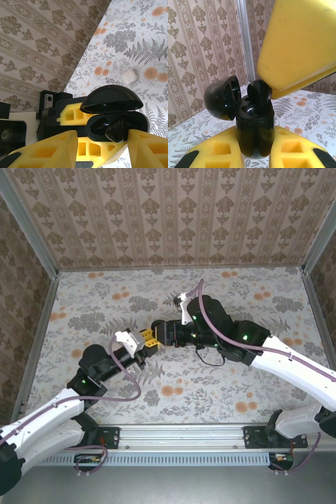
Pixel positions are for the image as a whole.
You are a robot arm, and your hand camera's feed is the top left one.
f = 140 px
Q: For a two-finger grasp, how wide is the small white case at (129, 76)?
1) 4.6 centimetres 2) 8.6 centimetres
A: 1)
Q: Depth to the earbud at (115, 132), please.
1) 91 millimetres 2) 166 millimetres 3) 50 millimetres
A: 1)
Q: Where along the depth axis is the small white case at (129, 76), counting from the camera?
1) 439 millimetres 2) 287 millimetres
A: 1)
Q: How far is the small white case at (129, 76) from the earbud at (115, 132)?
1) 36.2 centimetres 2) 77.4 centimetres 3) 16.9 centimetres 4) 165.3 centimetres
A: 1)
